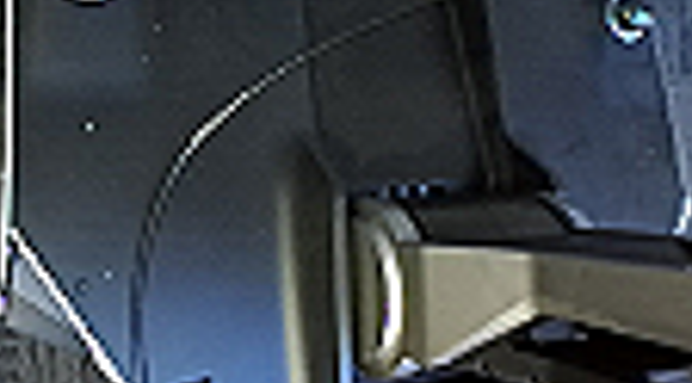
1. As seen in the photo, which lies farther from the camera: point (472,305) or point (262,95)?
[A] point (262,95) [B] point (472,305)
A
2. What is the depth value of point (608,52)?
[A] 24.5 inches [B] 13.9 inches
A
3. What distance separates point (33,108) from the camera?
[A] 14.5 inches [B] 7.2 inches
A
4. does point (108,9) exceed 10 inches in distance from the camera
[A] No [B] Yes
B
